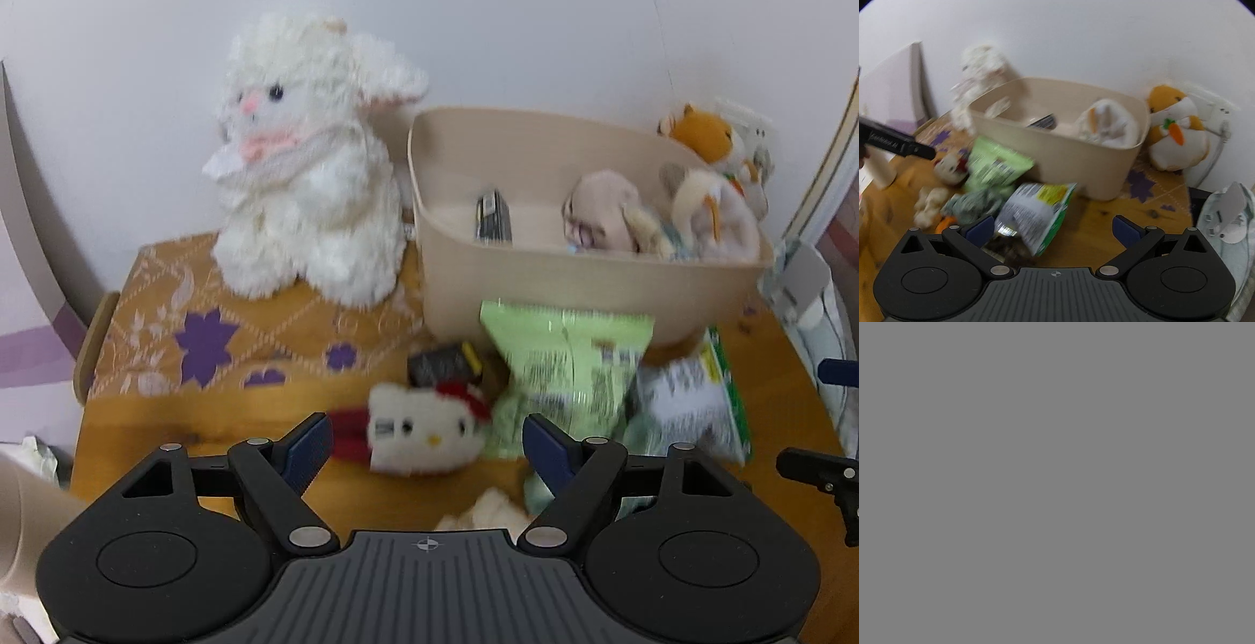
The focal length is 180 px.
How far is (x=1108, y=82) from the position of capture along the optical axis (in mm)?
355

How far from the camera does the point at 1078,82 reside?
0.38 metres

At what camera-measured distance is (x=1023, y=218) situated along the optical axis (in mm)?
214

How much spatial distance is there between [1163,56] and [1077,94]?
20.9 centimetres

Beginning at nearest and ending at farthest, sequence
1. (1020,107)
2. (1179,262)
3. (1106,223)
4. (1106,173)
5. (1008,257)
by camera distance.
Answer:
(1179,262) → (1008,257) → (1106,173) → (1106,223) → (1020,107)

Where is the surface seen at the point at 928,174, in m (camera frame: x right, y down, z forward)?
(-0.280, -0.008, 0.345)

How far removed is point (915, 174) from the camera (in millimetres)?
346

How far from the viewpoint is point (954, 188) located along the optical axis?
0.31 metres

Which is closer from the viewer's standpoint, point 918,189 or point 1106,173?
point 1106,173

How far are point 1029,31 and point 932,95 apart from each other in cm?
46.5

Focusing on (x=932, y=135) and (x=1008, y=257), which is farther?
(x=932, y=135)

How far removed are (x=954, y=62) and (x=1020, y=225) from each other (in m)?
0.54

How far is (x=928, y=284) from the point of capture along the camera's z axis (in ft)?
0.14

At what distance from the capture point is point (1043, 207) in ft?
0.72

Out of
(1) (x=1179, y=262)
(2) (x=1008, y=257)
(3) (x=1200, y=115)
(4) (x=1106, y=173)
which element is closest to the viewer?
(1) (x=1179, y=262)

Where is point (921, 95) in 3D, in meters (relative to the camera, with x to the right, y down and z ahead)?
(-0.543, -0.340, 0.558)

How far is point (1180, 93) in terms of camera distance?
0.893 feet

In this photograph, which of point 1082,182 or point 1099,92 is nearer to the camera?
point 1082,182

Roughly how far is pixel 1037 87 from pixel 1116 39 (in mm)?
212

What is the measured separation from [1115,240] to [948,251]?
0.23 m

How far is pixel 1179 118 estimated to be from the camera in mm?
269

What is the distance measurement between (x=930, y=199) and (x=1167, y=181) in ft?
1.40

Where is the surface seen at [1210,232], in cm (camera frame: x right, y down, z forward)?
(33.4, 11.5, 28.4)
